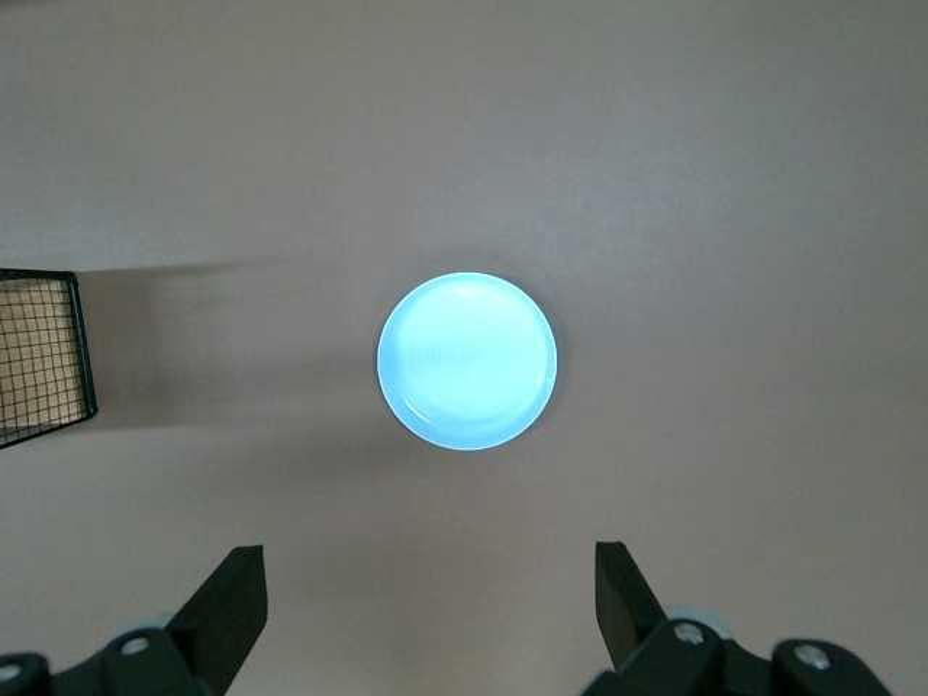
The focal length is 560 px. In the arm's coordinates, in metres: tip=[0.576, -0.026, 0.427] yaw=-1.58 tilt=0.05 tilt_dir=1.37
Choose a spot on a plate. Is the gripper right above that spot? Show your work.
Plate: at (466, 351)
Spot straight below the gripper: (473, 363)
Error right in the image ≈ -0.007 m
Error up in the image ≈ 0.012 m
Image right, in the arm's axes = (cos(yaw), sin(yaw)) = (cos(-1.58), sin(-1.58)) = (-0.009, -1.000)
Image up, in the arm's axes = (-sin(yaw), cos(yaw)) = (1.000, -0.009)
Move = error right × image right + error up × image up = -0.007 × (-0.009, -1.000) + 0.012 × (1.000, -0.009) = (0.012, 0.007) m
Target = tip + move = (0.576, -0.026) + (0.012, 0.007) = (0.588, -0.019) m
Length of the move = √(0.012² + 0.007²) = 0.014 m
Lined up (within 0.02 m)? 0.014 < 0.02, so yes
